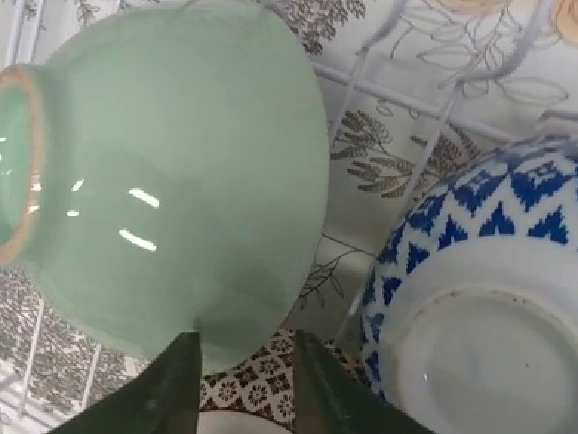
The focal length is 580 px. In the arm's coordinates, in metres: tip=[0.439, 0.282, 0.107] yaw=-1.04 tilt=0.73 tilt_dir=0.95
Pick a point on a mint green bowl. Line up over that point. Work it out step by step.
Mint green bowl: at (153, 168)
Spot straight below the gripper: (257, 334)
Offset right in the image ≈ -0.019 m
Offset up in the image ≈ 0.045 m
Image right, in the arm's axes = (cos(yaw), sin(yaw)) = (cos(-1.04), sin(-1.04)) = (0.506, -0.862)
Image up, in the arm's axes = (-sin(yaw), cos(yaw)) = (0.862, 0.506)
Move = offset right × image right + offset up × image up = -0.019 × (0.506, -0.862) + 0.045 × (0.862, 0.506) = (0.029, 0.039) m
New position = tip + move = (0.439, 0.282) + (0.029, 0.039) = (0.468, 0.321) m
Distance to move = √(0.029² + 0.039²) = 0.049 m
Lined up to begin with (within 0.02 m)? 0.049 ≥ 0.02, so no
